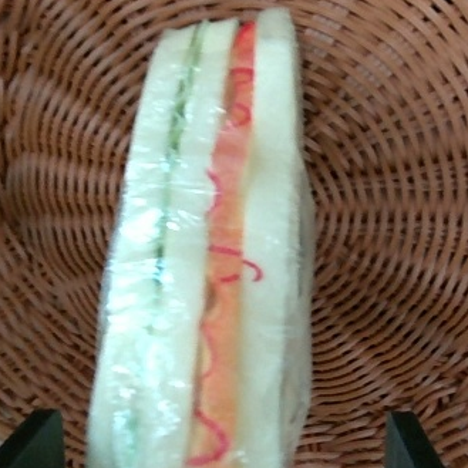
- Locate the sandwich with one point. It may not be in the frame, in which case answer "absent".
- (201,278)
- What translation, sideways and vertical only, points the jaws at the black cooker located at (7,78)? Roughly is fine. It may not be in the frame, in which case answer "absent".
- absent
